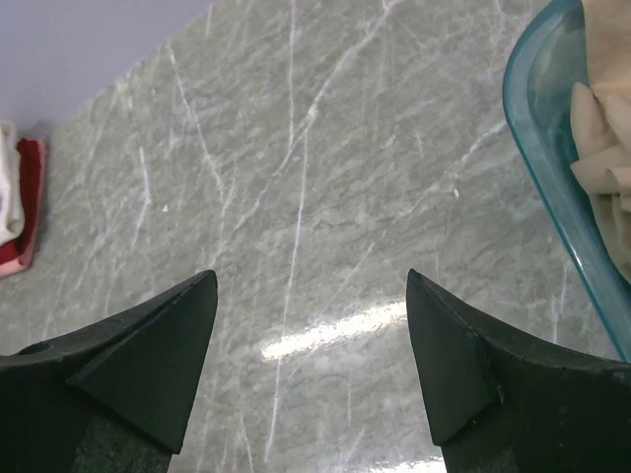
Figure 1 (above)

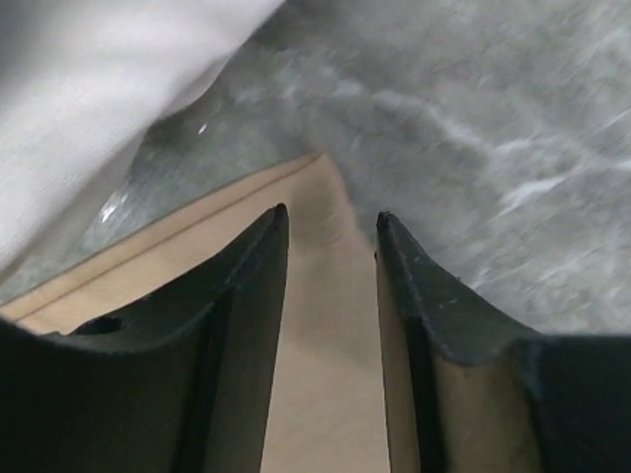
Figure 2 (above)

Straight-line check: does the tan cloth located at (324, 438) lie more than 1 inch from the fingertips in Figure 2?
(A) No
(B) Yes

(B) Yes

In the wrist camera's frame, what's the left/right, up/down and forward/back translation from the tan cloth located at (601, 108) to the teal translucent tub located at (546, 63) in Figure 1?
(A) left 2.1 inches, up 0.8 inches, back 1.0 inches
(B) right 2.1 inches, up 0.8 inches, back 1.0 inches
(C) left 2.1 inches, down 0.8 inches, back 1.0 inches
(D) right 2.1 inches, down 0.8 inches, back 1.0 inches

(A) left 2.1 inches, up 0.8 inches, back 1.0 inches

